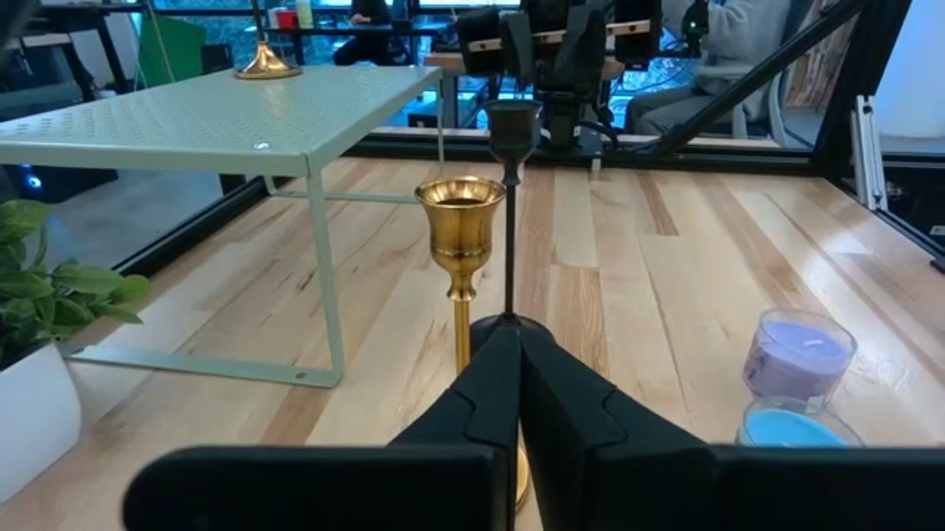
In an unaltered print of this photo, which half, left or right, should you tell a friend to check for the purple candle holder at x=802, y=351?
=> right
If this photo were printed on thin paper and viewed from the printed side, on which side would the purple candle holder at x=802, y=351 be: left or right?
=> right
